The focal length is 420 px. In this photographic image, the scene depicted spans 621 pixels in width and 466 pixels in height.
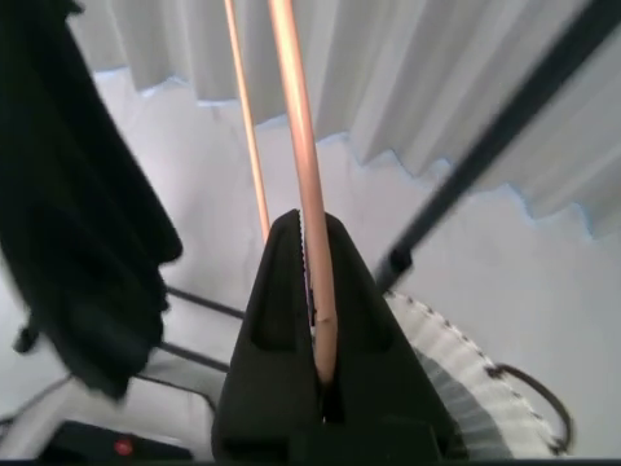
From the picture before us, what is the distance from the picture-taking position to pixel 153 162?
4.218ft

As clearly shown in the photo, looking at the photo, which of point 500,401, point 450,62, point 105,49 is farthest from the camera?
point 105,49

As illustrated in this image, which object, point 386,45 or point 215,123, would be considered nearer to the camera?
point 386,45

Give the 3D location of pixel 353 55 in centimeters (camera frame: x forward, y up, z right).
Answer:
(114.1, 48.3, 11.5)

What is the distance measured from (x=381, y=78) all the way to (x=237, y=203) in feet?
1.795

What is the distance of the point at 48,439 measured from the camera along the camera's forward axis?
721 millimetres

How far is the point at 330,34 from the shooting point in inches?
42.30

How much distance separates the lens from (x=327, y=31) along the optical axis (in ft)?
3.535

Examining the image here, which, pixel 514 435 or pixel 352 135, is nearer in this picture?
pixel 514 435

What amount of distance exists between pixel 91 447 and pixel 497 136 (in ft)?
2.738

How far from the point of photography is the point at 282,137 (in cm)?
140.2

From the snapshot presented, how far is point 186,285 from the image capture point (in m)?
1.142

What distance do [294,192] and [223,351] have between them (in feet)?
1.764

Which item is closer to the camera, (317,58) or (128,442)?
(128,442)

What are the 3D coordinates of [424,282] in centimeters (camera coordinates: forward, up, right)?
(127.4, -14.7, 33.6)

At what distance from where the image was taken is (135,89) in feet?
4.527

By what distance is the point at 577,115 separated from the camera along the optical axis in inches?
42.97

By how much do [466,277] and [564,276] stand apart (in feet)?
1.028

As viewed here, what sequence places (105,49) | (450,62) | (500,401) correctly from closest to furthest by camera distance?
(500,401)
(450,62)
(105,49)

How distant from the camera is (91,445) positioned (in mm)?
735

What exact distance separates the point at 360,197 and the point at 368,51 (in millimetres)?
444

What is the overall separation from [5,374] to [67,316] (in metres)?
0.870

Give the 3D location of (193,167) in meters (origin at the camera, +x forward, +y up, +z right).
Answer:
(1.297, 0.209, -0.372)
